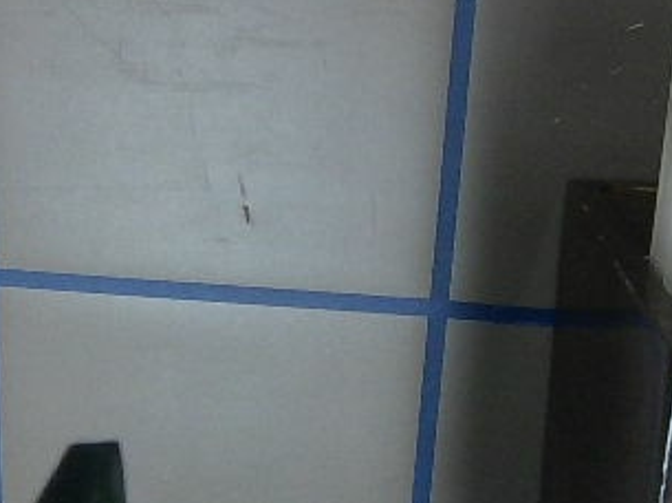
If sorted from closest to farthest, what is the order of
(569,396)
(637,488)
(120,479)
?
(120,479) → (637,488) → (569,396)

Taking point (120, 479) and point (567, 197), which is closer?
point (120, 479)

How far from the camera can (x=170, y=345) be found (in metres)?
0.550

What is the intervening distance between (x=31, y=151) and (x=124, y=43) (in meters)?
0.074

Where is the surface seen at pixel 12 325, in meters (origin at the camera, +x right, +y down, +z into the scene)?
(-0.171, 0.039, 0.553)

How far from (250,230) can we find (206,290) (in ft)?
0.133

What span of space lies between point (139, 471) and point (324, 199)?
0.613 ft

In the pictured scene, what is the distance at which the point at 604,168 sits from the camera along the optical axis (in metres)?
0.504

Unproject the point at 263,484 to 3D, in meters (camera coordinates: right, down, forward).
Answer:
(-0.040, 0.127, 0.573)

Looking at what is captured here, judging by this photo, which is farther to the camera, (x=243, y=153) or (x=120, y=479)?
(x=243, y=153)

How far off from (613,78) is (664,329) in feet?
0.654

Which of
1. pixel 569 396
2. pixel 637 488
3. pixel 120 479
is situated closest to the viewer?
pixel 120 479

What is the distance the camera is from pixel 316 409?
1.826 feet

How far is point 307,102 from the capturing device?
1.654ft

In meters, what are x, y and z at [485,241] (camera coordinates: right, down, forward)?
(0.076, -0.005, 0.520)

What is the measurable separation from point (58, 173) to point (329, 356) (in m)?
0.168

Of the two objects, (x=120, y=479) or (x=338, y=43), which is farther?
(x=338, y=43)

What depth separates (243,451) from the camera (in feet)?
1.861

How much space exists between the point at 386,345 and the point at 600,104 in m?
0.164

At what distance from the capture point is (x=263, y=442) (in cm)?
56.5

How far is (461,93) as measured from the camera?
1.632 ft

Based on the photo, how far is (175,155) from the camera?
517 mm

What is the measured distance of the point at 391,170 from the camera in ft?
1.680
